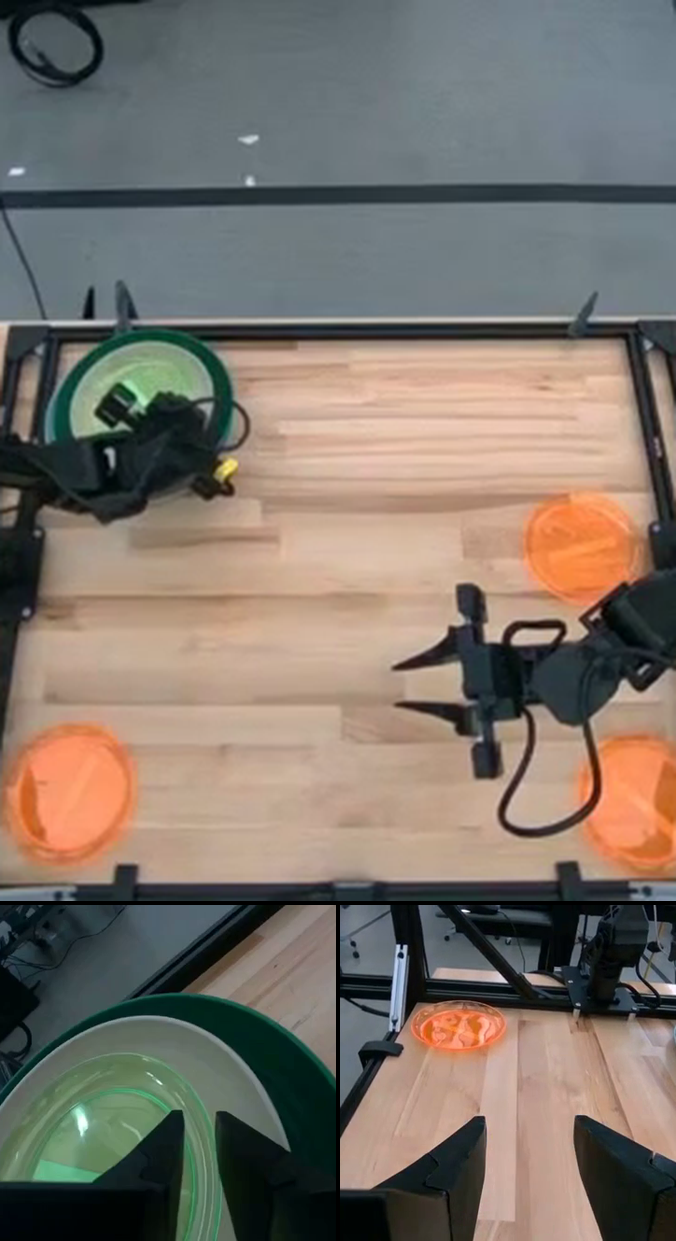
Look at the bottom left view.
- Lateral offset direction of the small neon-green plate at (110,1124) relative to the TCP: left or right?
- left
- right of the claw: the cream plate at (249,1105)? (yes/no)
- yes
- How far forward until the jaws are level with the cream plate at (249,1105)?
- 1.4 centimeters
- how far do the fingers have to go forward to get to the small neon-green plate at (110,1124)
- 6.3 centimeters
